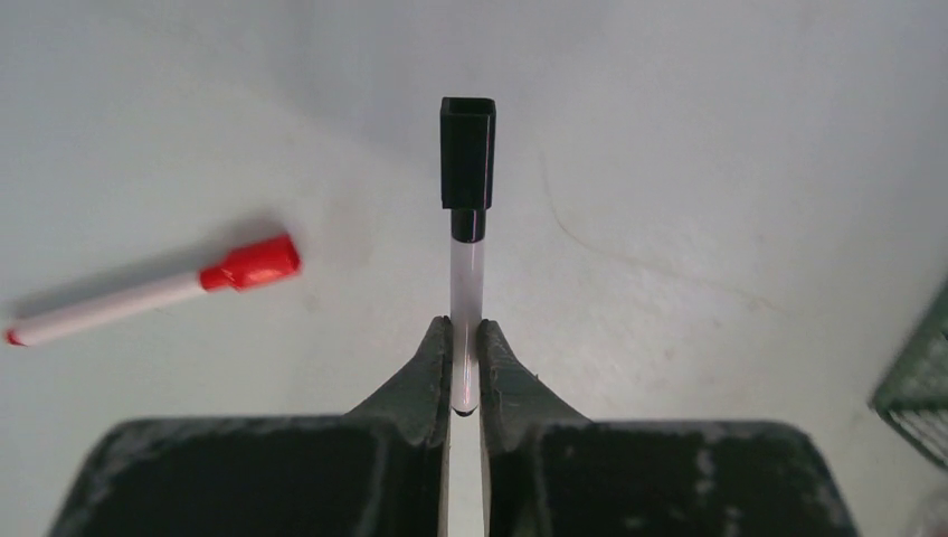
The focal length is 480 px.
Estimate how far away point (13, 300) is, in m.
0.169
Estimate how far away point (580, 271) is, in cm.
20.6
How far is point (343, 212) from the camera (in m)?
0.175
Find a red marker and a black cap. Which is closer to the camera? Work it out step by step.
Red marker: pixel (258, 263), depth ≈ 16.7 cm
Black cap: pixel (468, 114), depth ≈ 9.9 cm
Compare the depths: 9.9 < 16.7
Closer to the camera: black cap
